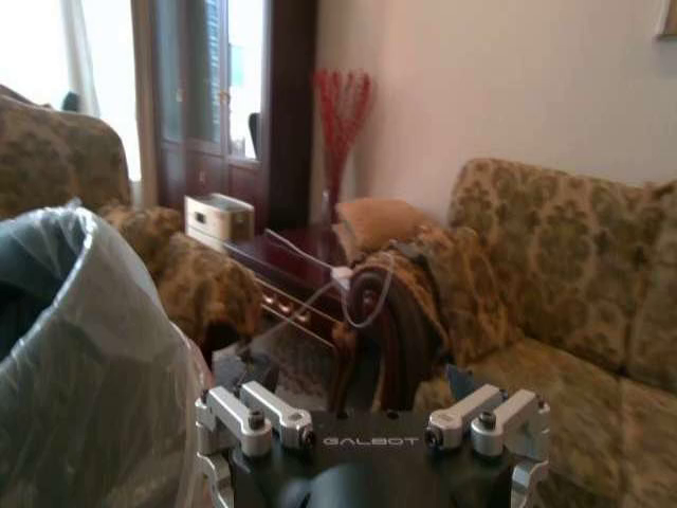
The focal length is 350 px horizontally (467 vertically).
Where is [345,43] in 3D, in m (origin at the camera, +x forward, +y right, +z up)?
(2.223, 0.016, 1.039)

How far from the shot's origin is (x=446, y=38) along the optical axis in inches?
72.52

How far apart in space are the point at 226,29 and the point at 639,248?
2382 mm

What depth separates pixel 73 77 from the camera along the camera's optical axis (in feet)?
8.646

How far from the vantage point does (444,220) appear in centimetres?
195.4

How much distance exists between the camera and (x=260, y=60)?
6.821ft

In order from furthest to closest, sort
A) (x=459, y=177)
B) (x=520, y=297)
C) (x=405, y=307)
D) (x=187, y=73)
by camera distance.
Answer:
1. (x=187, y=73)
2. (x=459, y=177)
3. (x=520, y=297)
4. (x=405, y=307)

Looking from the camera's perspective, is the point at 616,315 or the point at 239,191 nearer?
the point at 616,315

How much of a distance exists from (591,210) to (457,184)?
53.1cm

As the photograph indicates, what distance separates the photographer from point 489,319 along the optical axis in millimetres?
1236

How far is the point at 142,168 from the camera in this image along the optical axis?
120.78 inches

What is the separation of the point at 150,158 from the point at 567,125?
3.152 meters

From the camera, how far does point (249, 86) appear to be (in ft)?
7.413

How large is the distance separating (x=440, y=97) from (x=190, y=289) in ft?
5.002

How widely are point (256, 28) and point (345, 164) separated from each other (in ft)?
2.708

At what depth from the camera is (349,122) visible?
6.957 ft

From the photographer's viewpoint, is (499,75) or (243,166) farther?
(243,166)

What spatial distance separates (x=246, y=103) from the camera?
7.527ft

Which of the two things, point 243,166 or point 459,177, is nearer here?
point 459,177

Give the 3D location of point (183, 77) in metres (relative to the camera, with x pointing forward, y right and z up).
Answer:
(2.669, -1.245, 1.053)

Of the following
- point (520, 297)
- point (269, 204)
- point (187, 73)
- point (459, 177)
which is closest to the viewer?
point (520, 297)

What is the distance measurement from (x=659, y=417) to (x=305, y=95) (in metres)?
2.142

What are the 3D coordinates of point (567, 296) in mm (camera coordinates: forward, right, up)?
(1333, 877, -115)
